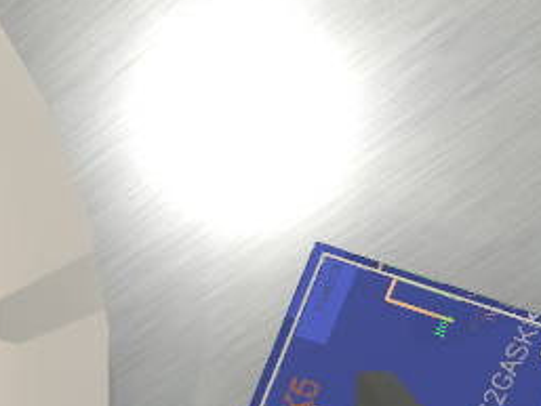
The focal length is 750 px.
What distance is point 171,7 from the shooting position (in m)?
0.148

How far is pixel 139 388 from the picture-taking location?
0.166 m

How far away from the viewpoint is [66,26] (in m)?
0.146

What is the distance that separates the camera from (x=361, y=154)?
16.0 centimetres

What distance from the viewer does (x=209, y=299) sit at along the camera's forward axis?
0.163 m

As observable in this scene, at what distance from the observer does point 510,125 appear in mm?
162
